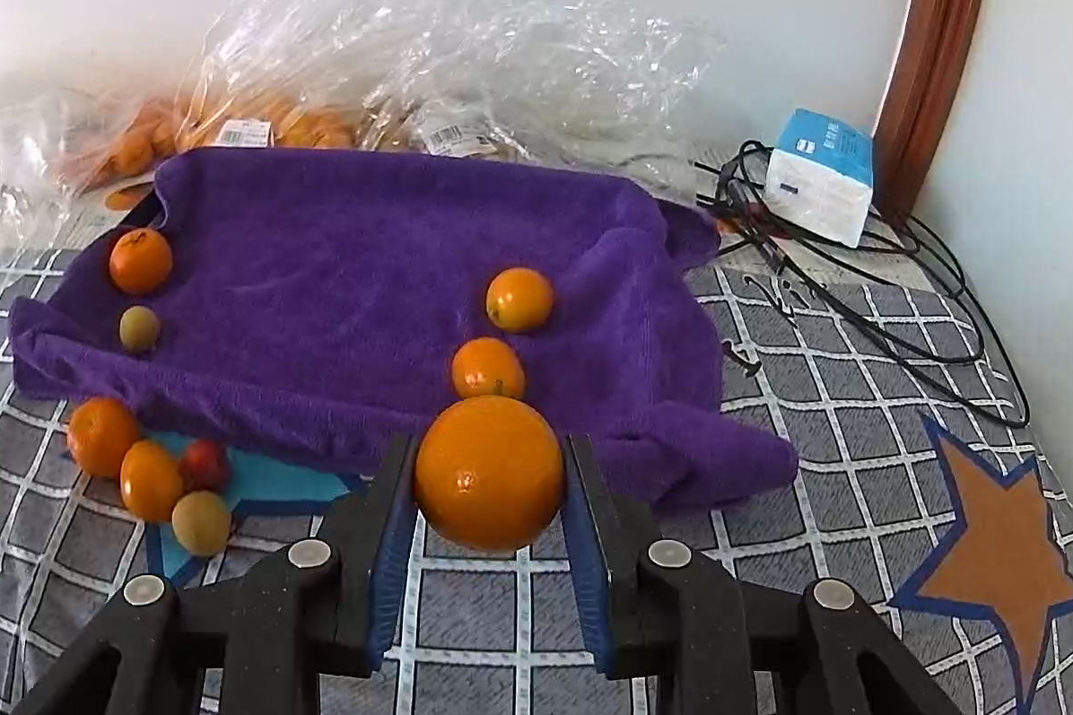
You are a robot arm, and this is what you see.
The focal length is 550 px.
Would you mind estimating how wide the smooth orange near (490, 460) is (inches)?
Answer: 1.1in.
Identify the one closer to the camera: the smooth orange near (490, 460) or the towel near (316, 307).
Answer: The smooth orange.
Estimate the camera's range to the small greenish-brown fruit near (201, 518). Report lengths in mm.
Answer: 187mm.
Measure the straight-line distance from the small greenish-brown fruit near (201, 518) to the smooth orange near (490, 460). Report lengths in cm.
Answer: 15.4cm.
